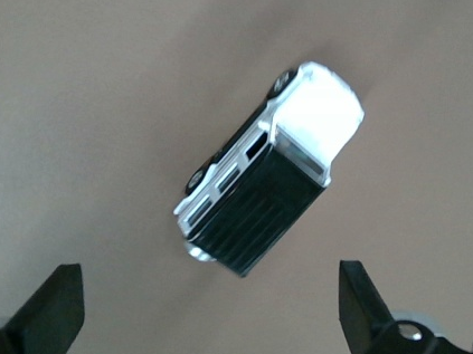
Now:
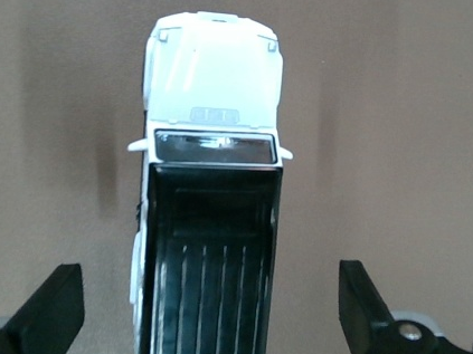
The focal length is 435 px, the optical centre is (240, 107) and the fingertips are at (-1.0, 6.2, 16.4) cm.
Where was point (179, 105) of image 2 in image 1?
[295, 120]
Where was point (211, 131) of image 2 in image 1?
[302, 146]
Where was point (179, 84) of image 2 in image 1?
[300, 109]
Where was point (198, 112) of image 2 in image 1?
[301, 131]
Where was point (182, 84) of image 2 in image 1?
[302, 110]
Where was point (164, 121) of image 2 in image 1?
[284, 123]
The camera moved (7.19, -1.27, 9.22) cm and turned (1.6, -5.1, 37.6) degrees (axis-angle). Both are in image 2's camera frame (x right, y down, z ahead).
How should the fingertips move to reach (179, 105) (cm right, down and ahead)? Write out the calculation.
Same point in image 1: (295, 120)
Lens distortion: small
With the camera's turn undone = (295, 120) rotated by (-1.6, 5.1, -37.6) degrees = (332, 82)
Shift in x = 332 - 179 = 153 px
Pixels from centre = 332 - 240 = 92 px
Depth = (focal length × move right - pixels from centre × move ahead) / shift = (435 × 7.19 - 92 × 9.22) / 153 = (3127.65 - 848.24) / 153 = 2279.41 / 153 = 14.9 cm
Right of the camera = (x - centre x) × depth / focal length = (179 - 240) × 14.9 / 435 = -2.1 cm
Down from the camera = (y - centre y) × depth / focal length = (105 - 107) × 14.9 / 435 = -0.1 cm
Offset = (right, down, depth) - fingertips = (-2.1, -0.1, 14.9) - (-1.0, 6.2, 16.4) = (-1.1, -6.3, -1.5) cm
If I closed now, would that point be between the fingertips? no
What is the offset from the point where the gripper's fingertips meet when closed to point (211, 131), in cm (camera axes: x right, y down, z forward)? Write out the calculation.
Same point in image 1: (302, 146)
Lens distortion: small
With the camera's turn undone = (302, 146) rotated by (-1.6, 5.1, -37.6) degrees = (355, 99)
Shift in x = 355 - 211 = 144 px
Pixels from centre = 355 - 240 = 115 px
Depth = (focal length × move right - pixels from centre × move ahead) / shift = (435 × 7.19 - 115 × 9.22) / 144 = (3127.65 - 1060.3) / 144 = 2067.35 / 144 = 14.4 cm
Right of the camera = (x - centre x) × depth / focal length = (211 - 240) × 14.4 / 435 = -1.0 cm
Down from the camera = (y - centre y) × depth / focal length = (131 - 107) × 14.4 / 435 = 0.8 cm
Offset = (right, down, depth) - fingertips = (-1.0, 0.8, 14.4) - (-1.0, 6.2, 16.4) = (0.0, -5.4, -2.0) cm
If I closed now, would that point be between the fingertips? no
